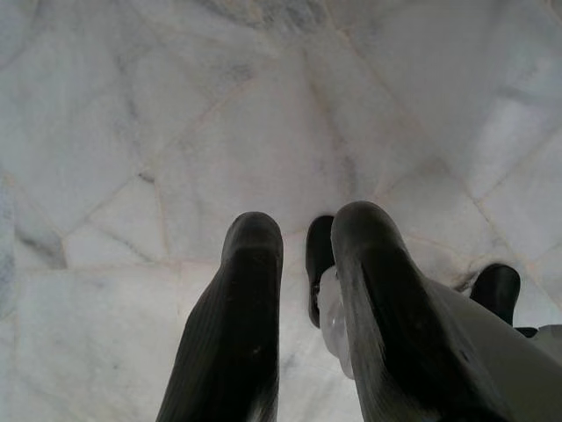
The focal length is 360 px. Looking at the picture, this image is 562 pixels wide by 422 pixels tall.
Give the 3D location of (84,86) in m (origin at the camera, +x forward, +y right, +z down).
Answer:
(0.653, -0.359, -0.226)

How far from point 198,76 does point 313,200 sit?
0.993 ft

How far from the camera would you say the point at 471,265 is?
632mm

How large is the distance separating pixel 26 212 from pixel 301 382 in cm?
59.4

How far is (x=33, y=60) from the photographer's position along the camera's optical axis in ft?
2.16

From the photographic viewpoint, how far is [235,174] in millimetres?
645

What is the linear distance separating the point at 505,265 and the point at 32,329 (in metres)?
0.86

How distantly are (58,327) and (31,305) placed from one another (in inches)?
2.57

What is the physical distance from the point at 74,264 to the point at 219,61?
17.99 inches

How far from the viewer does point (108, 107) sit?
651 millimetres

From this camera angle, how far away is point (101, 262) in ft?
2.18

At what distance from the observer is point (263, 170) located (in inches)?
25.27

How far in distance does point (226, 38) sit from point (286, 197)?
304mm

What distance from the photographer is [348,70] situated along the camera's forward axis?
2.077ft

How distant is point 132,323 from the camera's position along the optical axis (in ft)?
2.20

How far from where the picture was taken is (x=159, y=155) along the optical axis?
2.137 ft

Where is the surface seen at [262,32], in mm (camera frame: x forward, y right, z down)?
(639, -35, -318)

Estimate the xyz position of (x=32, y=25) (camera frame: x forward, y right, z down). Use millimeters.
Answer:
(659, -457, -338)
